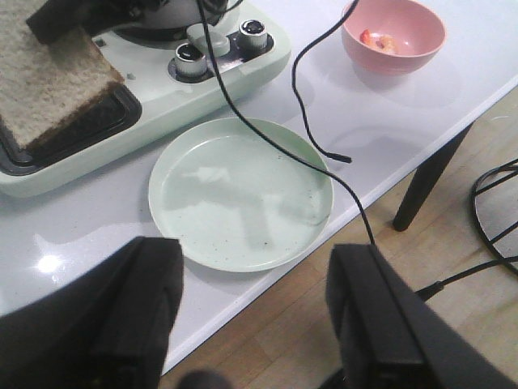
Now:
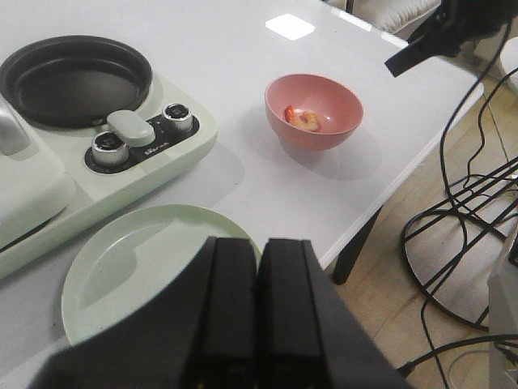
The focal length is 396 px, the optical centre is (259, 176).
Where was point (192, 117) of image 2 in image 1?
[267, 34]
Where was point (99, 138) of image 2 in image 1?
[180, 49]
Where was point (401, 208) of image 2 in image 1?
[475, 161]
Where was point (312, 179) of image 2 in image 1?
[384, 105]
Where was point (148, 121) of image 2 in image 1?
[225, 37]
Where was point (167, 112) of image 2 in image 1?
[243, 27]
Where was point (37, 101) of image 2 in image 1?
hidden
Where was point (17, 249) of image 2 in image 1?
[112, 141]
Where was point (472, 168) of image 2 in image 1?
out of view
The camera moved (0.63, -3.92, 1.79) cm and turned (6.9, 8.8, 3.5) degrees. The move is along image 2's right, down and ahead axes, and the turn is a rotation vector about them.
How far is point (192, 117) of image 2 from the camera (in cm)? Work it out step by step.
Match in image 1: (267, 34)
Lens distortion: small
Without the rotation = (267, 34) rotated by (-6.9, -8.8, -3.5) degrees = (200, 86)
Parallax in y = 86 - 117 = -31 px
Pixels from centre = 86 - 176 = -90 px
Depth = (focal length × move down - pixels from centre × move ahead) / parallax = (396 × (-3.92) - (-90) × 1.79) / (-31) = (-1552.32 - (-161.1)) / (-31) = -1391.22 / (-31) = 44.9 cm
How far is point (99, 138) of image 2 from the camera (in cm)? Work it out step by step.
Match in image 1: (180, 49)
Lens distortion: small
Without the rotation = (180, 49) rotated by (-6.9, -8.8, -3.5) degrees = (111, 102)
Parallax in y = 102 - 138 = -36 px
Pixels from centre = 102 - 176 = -74 px
Depth = (focal length × move down - pixels from centre × move ahead) / parallax = (396 × (-3.92) - (-74) × 1.79) / (-36) = (-1552.32 - (-132.46)) / (-36) = -1419.86 / (-36) = 39.4 cm
